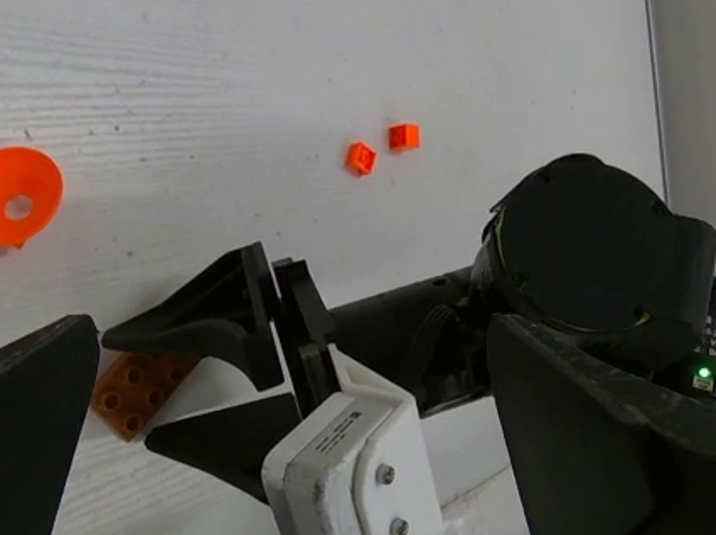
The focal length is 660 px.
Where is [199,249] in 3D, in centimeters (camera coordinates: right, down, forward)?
(-8.6, -1.0, 35.3)

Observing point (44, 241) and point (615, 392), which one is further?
point (44, 241)

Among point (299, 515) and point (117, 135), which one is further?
point (117, 135)

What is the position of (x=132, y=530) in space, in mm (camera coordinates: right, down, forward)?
(-113, 132, 324)

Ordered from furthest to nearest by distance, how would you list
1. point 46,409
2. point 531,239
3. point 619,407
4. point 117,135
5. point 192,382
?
point 192,382 → point 117,135 → point 531,239 → point 46,409 → point 619,407

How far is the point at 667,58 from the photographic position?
813 millimetres

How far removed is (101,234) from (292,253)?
0.118m

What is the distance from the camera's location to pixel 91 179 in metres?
0.312

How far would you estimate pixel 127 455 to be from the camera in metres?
0.322

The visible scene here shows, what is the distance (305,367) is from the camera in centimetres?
23.4

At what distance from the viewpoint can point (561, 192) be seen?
0.228m

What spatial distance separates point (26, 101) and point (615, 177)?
0.826 ft

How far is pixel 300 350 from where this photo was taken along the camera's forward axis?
0.237 m

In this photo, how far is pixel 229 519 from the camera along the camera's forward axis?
363 mm

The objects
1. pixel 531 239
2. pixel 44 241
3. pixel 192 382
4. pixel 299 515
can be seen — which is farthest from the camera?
pixel 192 382

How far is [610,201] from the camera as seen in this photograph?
0.227m

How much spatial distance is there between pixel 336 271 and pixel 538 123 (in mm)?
272

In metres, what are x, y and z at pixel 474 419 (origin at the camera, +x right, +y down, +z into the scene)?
(0.089, 0.117, 0.517)

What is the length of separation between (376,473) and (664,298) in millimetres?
110

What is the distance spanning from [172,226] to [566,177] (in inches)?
7.99

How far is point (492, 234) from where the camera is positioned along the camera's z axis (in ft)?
0.745

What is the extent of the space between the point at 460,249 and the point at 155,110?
26.1 cm

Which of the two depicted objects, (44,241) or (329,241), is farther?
(329,241)
